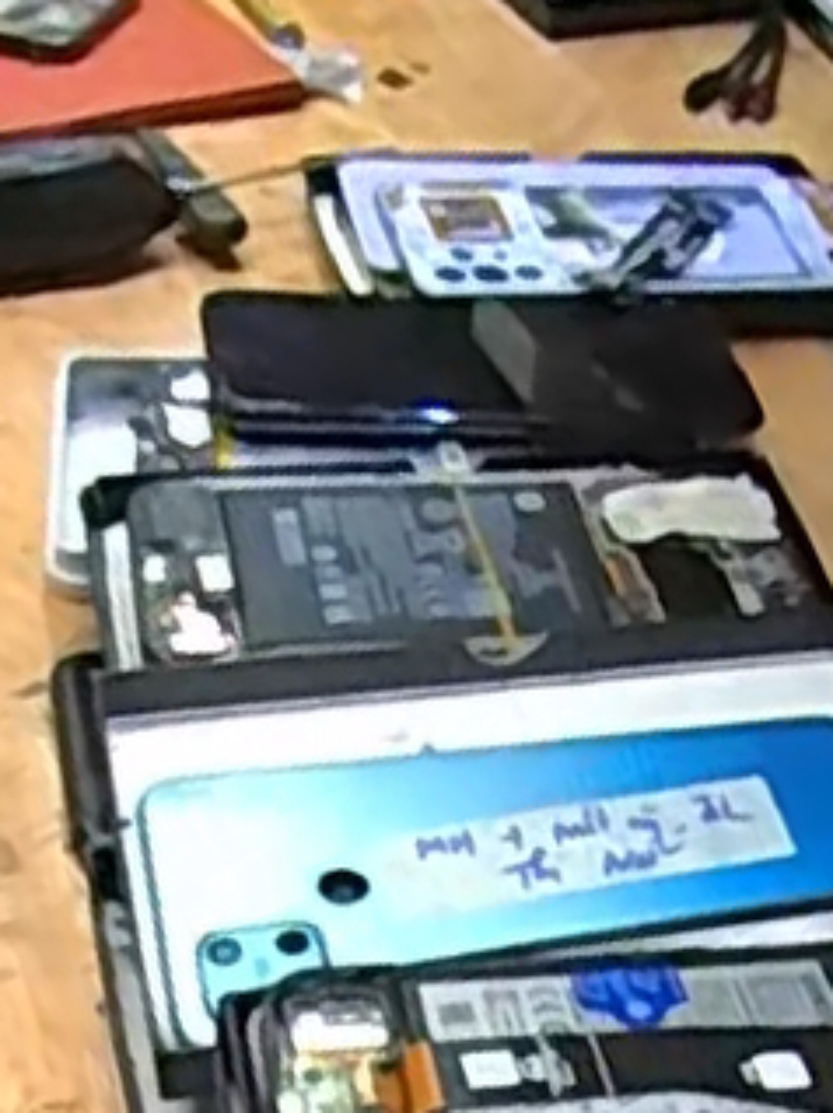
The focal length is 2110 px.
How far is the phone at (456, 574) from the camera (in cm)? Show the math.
Opposite edges: (87, 564), (814, 550)
Physical span parallel to the image plane ≈ 17.9 cm
Span in pixels = sqrt((814 - 87)^2 + (564 - 550)^2) = 727 px
Distance = focal length * physical span / span in pixels = 2110 * 17.9 / 727 = 52.0 cm
